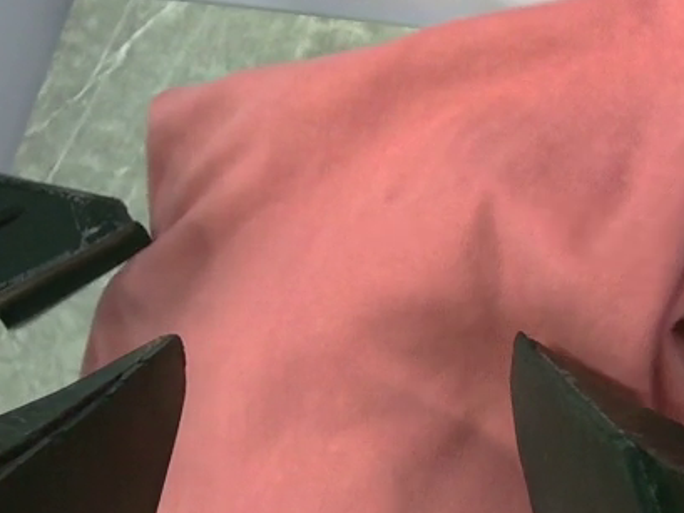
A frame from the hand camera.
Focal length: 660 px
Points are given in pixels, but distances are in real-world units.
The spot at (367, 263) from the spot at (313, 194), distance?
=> Estimated: 44 millimetres.
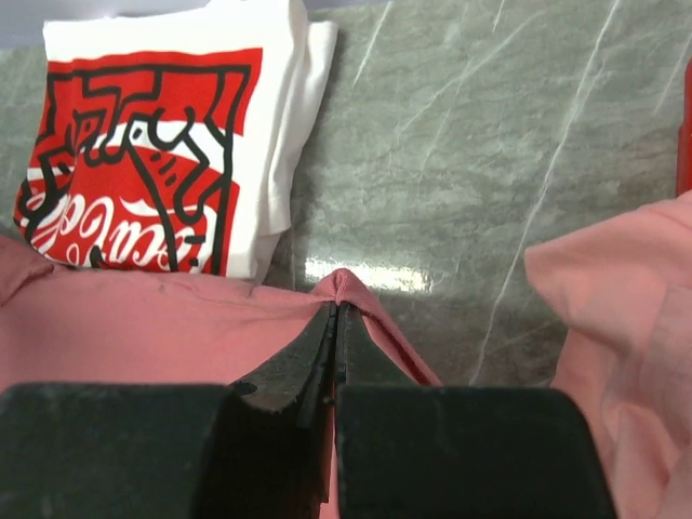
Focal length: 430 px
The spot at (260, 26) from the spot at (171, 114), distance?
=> Estimated: 93 millimetres.
